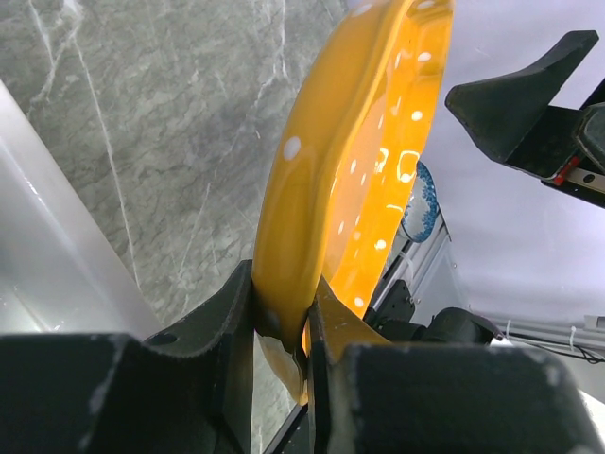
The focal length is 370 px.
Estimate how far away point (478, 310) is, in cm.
80.8
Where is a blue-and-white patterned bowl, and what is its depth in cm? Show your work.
Location: (419, 219)
Edge pixels: (413, 240), (431, 176)
Size in the image = √((431 - 413)² + (240 - 176)²) = 66 px
Actual size ≈ 10.5 cm
Distance = focal length × actual size / size in the image = 370 × 10.5 / 66 = 58.9 cm
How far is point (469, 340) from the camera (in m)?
0.44
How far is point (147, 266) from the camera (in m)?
0.31
